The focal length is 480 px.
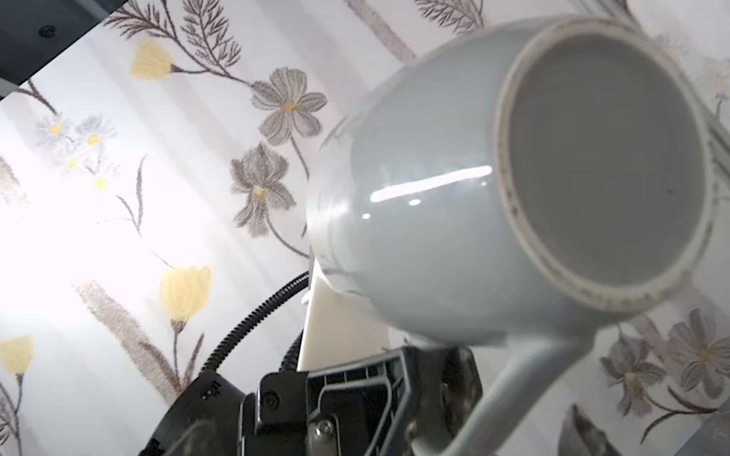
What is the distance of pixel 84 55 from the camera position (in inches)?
28.13

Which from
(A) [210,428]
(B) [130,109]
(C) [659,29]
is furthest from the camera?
(B) [130,109]

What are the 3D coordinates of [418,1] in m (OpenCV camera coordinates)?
(0.079, -0.312, 0.675)

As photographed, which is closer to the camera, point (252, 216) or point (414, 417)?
point (414, 417)

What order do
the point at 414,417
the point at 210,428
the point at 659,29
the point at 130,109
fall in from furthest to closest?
the point at 130,109
the point at 659,29
the point at 414,417
the point at 210,428

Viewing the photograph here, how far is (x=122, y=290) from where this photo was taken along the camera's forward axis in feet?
2.322

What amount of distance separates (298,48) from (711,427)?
0.734m

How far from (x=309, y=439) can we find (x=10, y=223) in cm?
71.6

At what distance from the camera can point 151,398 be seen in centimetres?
70.6

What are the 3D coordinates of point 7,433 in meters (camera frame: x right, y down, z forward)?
(-0.496, 0.262, 0.715)

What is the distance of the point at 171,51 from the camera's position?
27.67 inches

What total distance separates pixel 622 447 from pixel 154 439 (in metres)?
0.632

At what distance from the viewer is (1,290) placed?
717 mm

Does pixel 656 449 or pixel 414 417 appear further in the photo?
pixel 656 449

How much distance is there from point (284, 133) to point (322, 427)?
0.536 m

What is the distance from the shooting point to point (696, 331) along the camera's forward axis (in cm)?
66.2

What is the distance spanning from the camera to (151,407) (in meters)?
0.706

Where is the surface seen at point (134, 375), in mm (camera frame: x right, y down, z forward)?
(-321, 189, 707)

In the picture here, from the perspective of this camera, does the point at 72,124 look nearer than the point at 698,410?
No

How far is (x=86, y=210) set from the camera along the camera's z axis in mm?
711

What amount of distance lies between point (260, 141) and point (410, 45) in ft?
0.828

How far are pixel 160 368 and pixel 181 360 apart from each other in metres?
0.031

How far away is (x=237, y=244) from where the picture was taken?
69.4 centimetres
